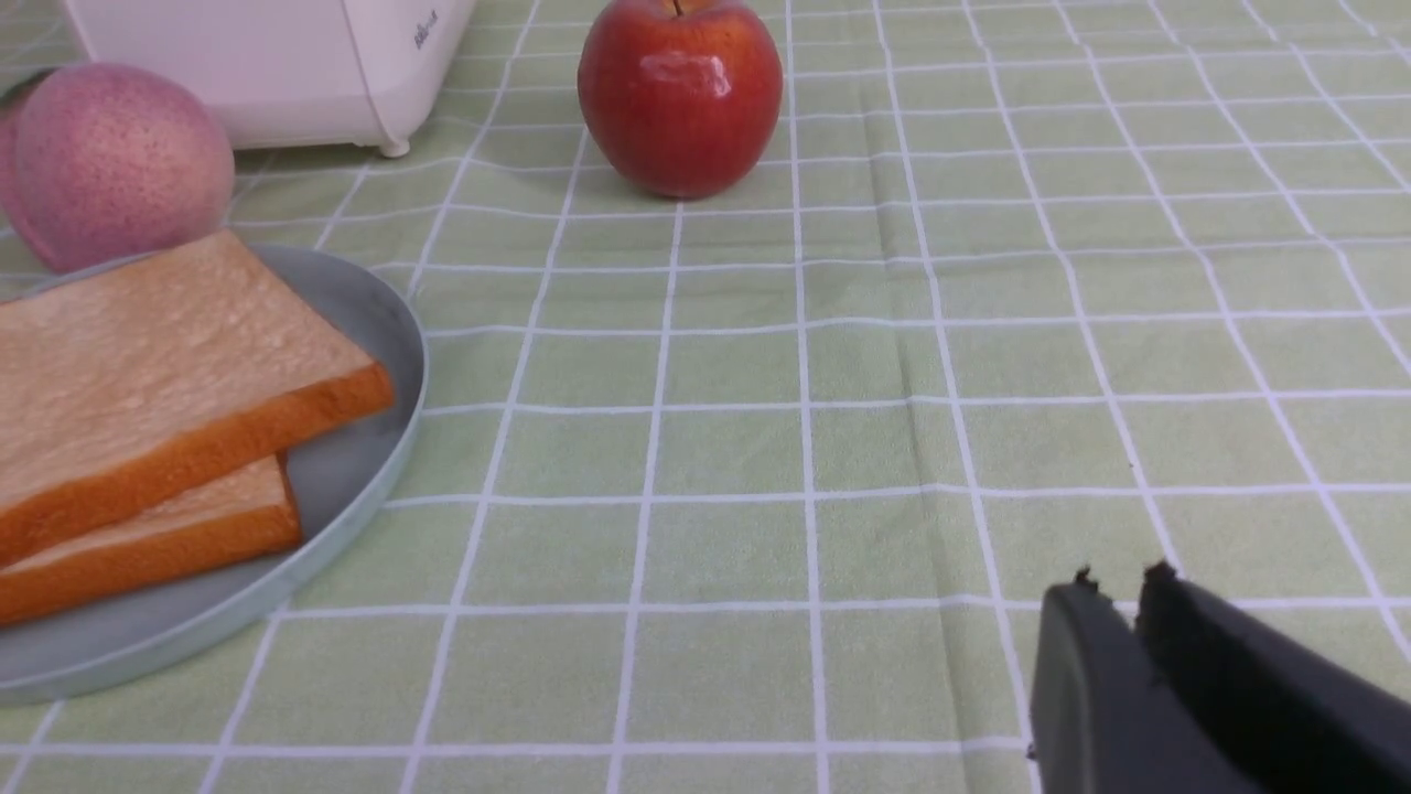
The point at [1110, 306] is 0 millimetres above the tabletop.
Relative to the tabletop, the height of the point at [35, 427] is 43 millimetres.
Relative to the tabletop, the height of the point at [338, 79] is 49 millimetres.
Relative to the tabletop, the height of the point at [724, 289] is 0 millimetres.
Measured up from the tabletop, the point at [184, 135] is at 53 millimetres.
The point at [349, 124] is 28 millimetres above the tabletop.
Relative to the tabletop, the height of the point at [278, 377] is 38 millimetres.
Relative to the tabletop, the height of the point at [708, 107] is 46 millimetres.
